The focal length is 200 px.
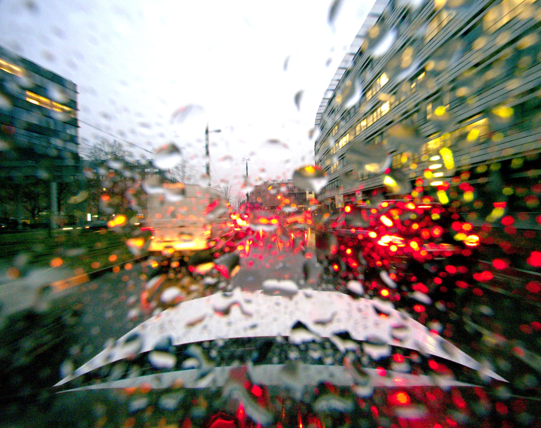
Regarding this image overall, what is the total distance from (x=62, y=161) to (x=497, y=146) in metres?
35.4

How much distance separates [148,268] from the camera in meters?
5.83

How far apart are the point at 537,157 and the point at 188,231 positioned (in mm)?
19155

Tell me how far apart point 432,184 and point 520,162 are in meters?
4.91

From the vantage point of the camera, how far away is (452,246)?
300cm

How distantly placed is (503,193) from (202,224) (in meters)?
18.2

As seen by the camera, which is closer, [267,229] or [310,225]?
[267,229]

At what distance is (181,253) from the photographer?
6066 millimetres

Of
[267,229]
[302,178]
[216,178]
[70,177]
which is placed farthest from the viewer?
[302,178]

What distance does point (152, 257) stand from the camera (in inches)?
232

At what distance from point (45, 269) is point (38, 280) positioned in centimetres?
13

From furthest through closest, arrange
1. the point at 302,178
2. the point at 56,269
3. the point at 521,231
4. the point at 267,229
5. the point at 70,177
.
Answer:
the point at 302,178 > the point at 267,229 > the point at 70,177 > the point at 521,231 > the point at 56,269

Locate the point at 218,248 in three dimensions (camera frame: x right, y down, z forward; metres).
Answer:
(-1.70, 1.07, 6.19)

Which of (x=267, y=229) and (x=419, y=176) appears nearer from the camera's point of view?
(x=419, y=176)

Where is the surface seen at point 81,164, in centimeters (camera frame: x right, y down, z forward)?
(-1874, -460, 1968)

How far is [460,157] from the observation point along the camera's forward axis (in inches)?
505

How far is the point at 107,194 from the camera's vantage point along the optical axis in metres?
48.5

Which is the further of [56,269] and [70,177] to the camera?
[70,177]

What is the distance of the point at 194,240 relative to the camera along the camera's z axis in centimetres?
609

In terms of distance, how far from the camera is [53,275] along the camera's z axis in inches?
90.7

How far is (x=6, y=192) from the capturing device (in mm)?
13668

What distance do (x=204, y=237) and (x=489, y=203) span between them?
19813 millimetres

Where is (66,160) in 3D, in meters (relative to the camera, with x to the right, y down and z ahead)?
(-20.49, -5.10, 19.99)
